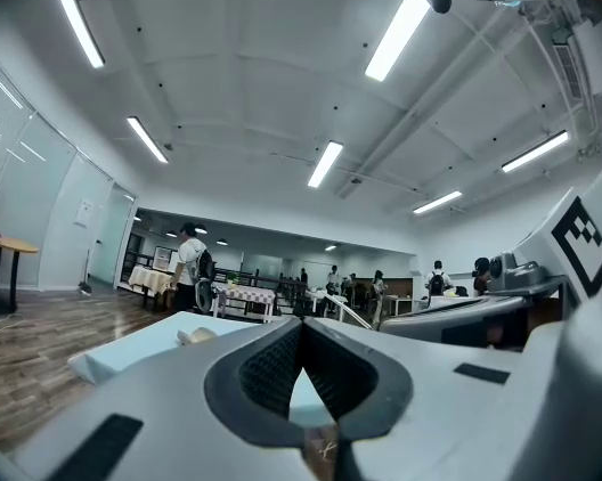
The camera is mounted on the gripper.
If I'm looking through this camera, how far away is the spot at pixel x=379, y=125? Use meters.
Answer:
2.363
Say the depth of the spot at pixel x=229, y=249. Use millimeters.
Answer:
5459
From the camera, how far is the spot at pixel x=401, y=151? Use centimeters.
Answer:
266.1
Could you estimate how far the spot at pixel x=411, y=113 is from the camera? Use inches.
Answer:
70.5
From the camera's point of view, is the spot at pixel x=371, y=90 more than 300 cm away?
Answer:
nope
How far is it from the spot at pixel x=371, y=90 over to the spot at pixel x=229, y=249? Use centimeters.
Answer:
547.0
